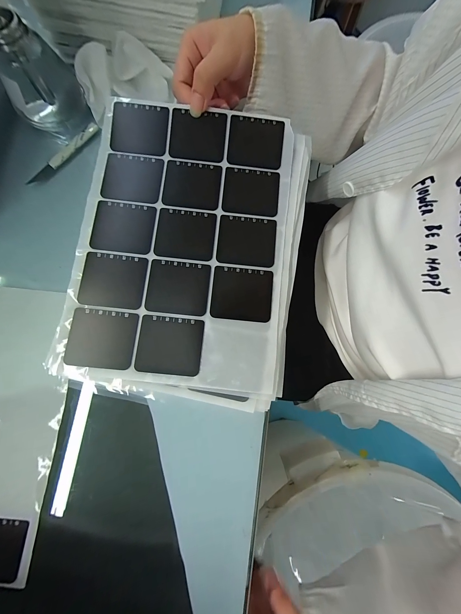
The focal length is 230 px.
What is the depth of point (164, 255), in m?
0.209
